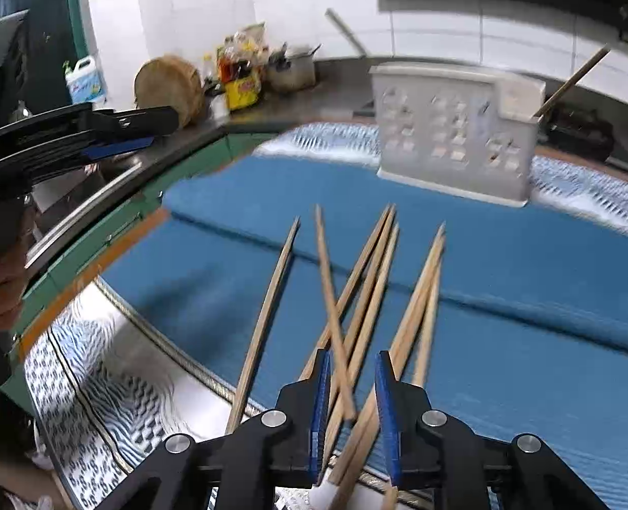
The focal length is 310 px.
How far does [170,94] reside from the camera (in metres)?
0.930

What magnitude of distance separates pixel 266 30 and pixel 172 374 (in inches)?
58.35

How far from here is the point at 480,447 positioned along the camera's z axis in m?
0.057

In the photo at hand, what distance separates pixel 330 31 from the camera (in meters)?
1.042

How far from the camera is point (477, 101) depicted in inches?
10.12

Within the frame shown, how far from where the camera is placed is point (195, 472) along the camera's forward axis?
0.197 ft

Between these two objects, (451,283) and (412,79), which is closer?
(451,283)

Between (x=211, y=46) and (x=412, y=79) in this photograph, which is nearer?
(x=412, y=79)

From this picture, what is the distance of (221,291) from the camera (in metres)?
0.287

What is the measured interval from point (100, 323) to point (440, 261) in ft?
1.165

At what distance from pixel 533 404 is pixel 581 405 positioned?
0.040 meters

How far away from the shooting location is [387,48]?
0.979m

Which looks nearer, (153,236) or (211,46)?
(153,236)

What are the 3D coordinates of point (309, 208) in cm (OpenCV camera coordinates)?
(-0.5, -5.3, 35.6)

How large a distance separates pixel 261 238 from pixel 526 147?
0.969ft

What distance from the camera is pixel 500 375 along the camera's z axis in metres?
0.171

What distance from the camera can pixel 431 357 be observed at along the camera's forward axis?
0.195 m

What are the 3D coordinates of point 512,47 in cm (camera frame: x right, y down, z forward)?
(62.5, -71.9, 72.0)

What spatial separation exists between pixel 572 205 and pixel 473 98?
0.186 metres

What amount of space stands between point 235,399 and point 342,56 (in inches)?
50.72

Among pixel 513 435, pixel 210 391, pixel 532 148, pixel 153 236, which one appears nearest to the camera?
pixel 513 435

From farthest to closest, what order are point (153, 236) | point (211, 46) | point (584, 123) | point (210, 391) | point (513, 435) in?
point (211, 46) → point (584, 123) → point (153, 236) → point (210, 391) → point (513, 435)

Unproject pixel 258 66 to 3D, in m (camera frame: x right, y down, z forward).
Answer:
(-0.228, -0.718, 1.031)
